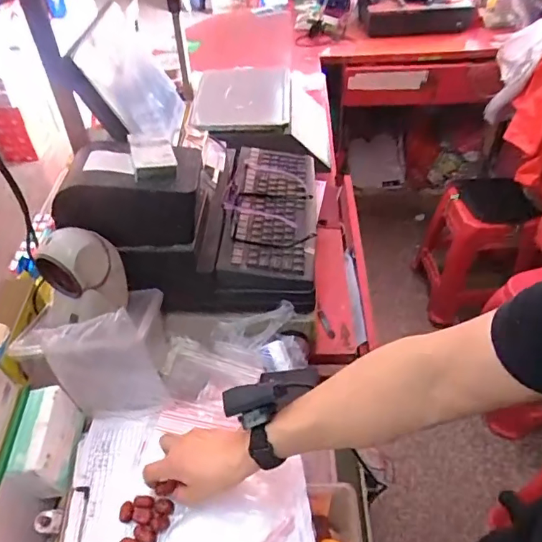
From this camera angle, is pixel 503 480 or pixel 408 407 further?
pixel 503 480

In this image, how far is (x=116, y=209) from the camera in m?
0.671

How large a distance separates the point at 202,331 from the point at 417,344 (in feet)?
1.521

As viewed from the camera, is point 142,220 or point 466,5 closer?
point 142,220

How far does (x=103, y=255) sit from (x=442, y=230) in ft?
5.736

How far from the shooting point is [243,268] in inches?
29.79

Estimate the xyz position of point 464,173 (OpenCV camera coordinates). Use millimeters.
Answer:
(949, -479, 2375)

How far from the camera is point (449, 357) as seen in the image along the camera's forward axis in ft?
1.398

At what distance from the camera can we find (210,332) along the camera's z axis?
2.740 ft

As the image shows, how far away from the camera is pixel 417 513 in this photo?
1.418 meters

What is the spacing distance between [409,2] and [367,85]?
48.0 centimetres

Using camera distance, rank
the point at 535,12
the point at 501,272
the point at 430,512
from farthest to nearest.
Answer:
the point at 535,12
the point at 501,272
the point at 430,512

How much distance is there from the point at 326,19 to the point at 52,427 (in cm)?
204.9

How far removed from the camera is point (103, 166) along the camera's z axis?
2.366 ft

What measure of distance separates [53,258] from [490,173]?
7.652ft

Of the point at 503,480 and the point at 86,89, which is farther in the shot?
the point at 503,480

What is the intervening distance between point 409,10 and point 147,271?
187.4 cm

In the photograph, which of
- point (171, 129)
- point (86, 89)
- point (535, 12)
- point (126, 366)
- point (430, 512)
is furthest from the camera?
point (535, 12)

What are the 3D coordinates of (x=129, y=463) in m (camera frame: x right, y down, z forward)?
(-0.193, 0.264, 0.646)

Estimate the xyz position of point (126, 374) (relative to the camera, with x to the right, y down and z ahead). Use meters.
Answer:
(-0.198, 0.141, 0.644)

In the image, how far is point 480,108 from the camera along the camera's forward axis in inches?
80.36

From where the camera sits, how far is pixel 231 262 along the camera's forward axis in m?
0.765

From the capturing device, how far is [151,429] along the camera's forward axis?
26.71 inches
